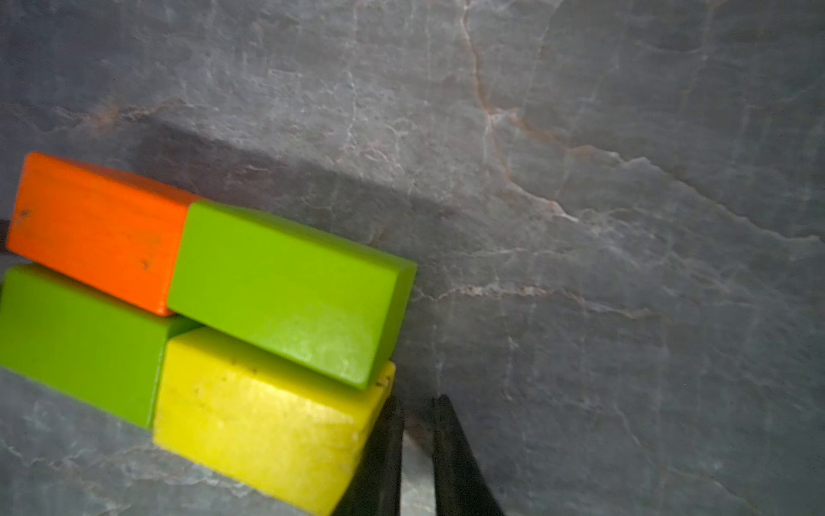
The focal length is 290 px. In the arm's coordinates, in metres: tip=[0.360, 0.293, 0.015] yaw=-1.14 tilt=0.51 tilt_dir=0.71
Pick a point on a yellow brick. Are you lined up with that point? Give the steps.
Yellow brick: at (267, 416)
Where the gripper would land: (416, 410)
Error right in the picture: about -0.033 m
Error up in the picture: about 0.011 m (measured in the arm's xy plane; from this camera angle, the point appears below the landing spot)
Picture right, in the arm's axes = (cos(yaw), sin(yaw)) = (cos(-1.14), sin(-1.14)) = (0.418, -0.909)
Picture up, in the arm's axes = (-sin(yaw), cos(yaw)) = (0.909, 0.418)
Move = error right * picture right + error up * picture up = -0.033 * (0.418, -0.909) + 0.011 * (0.909, 0.418) = (-0.004, 0.035) m
Target = tip + move = (0.360, 0.293) + (-0.004, 0.035) = (0.356, 0.328) m
Distance to move = sqrt((-0.004)^2 + 0.035^2) = 0.035 m
Lined up (within 0.02 m)? 0.035 >= 0.02, so no
